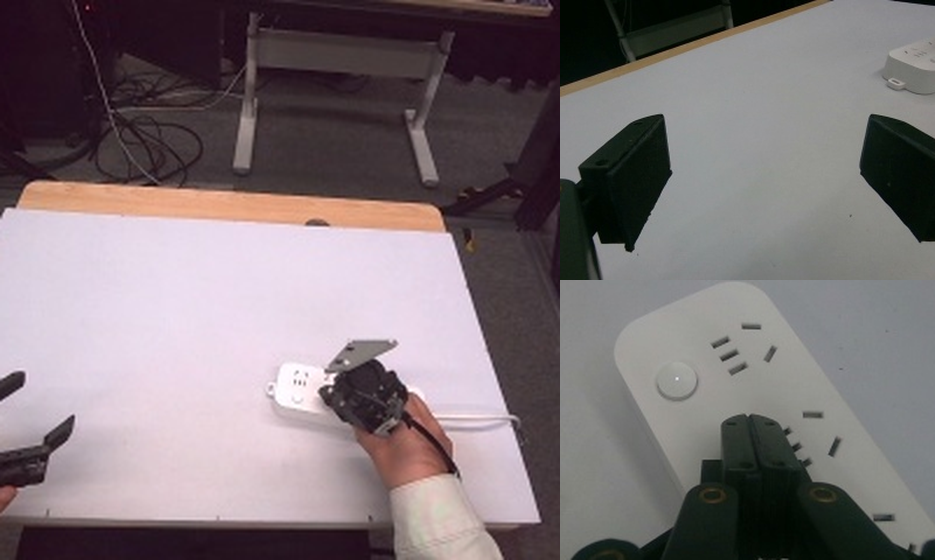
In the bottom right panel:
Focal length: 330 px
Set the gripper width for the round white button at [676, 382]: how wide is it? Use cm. It measures about 1.4 centimeters.
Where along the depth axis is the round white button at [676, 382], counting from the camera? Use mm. I'd estimate 117 millimeters.
